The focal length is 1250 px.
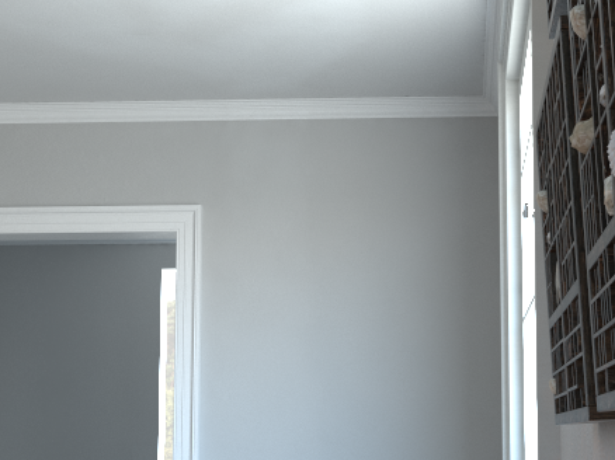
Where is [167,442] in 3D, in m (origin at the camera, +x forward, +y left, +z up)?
(12.76, 1.42, -2.17)

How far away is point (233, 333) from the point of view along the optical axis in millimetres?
6373

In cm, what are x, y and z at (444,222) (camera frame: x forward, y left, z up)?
(633, -70, 4)

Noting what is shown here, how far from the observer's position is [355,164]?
21.1ft

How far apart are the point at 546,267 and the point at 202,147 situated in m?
5.00

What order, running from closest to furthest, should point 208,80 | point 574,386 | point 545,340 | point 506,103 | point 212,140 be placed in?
point 574,386 < point 545,340 < point 506,103 < point 208,80 < point 212,140

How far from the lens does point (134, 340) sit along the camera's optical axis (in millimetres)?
10564

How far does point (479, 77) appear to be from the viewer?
6.02 m

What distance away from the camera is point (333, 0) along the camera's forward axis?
5.02 meters

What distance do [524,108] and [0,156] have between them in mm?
3056

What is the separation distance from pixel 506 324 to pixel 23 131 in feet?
9.93

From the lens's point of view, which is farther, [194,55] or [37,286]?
[37,286]

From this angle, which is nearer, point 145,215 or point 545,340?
point 545,340

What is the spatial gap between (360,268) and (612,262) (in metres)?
5.37

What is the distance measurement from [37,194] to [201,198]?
0.86m

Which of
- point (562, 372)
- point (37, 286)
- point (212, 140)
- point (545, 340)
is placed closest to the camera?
point (562, 372)

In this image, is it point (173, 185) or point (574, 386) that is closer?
point (574, 386)

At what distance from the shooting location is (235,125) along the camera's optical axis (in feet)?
21.5

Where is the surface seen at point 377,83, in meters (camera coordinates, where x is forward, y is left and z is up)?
(6.15, -0.34, 0.72)

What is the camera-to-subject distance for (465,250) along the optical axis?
20.6 feet

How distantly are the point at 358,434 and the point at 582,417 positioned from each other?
5012 millimetres

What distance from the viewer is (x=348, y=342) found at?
6286 mm

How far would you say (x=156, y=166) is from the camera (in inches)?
259
